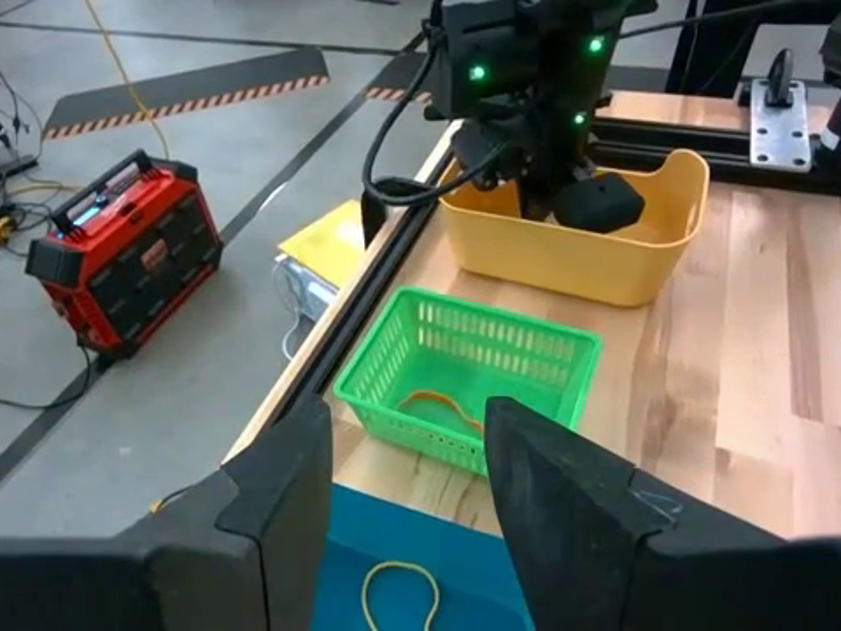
(1) Would a 8.6 in advance of the TCP along its approach vector fall short of the green basket located at column 452, row 347?
[a] Yes
[b] No
Solution: [a] Yes
(2) Which side of the fingers is the yellow basket located at column 608, row 269 on, and how far over?
[a] left by 7.1 in
[b] right by 7.1 in
Solution: [b] right by 7.1 in
(3) Question for the scene: gripper goes 30 in ahead in its facing direction — is the yellow basket located at column 608, row 269 still beyond it?
[a] No
[b] Yes
Solution: [a] No
(4) Lateral offset direction of the green basket located at column 452, row 347 relative to the TCP: left or right?
[a] left
[b] right
Solution: [b] right
